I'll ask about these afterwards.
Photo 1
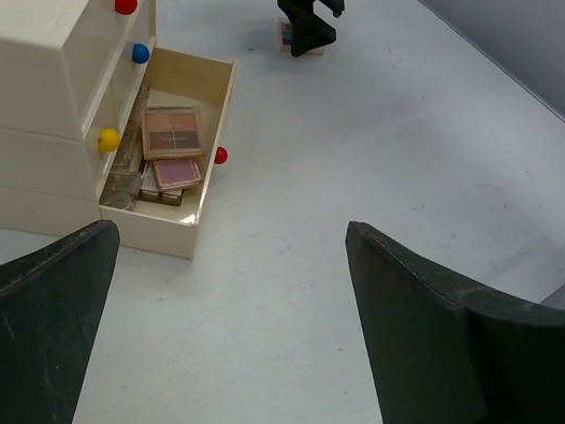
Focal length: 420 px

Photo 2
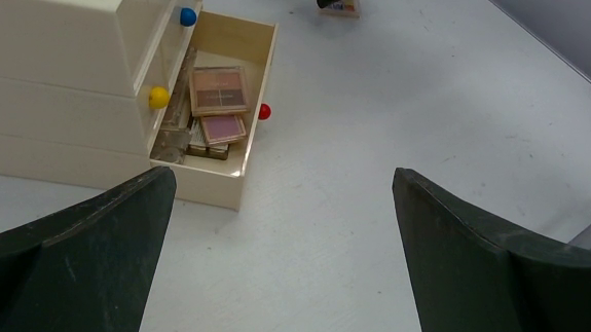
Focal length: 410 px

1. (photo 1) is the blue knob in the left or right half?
Left.
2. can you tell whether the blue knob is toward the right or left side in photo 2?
Left.
